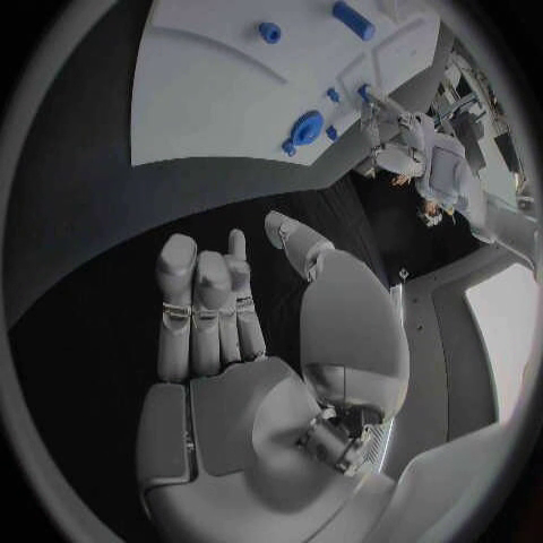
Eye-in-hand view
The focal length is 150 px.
is the surface at (268, 118) further away than 10 centimetres from cam

Yes.

Distance of the surface at (232, 181) from the lens? I need it in cm. A rough figure will do. Don't use digits.

Twenty-seven centimetres.

How far away from the viewer does the surface at (225, 141) sit? I need it in cm. A rough figure will do. Don't use digits.

Seventeen centimetres.

Need the farther of the surface at (167, 153) and the surface at (353, 147) from the camera.

The surface at (353, 147).

Which has the larger distance to the camera, the surface at (153, 191) or the surface at (234, 162)?

The surface at (234, 162).

Using depth, how far is the surface at (153, 191) from the surface at (225, 141)? I need it in cm. A rough figure will do. Don't use digits.

Eleven centimetres.

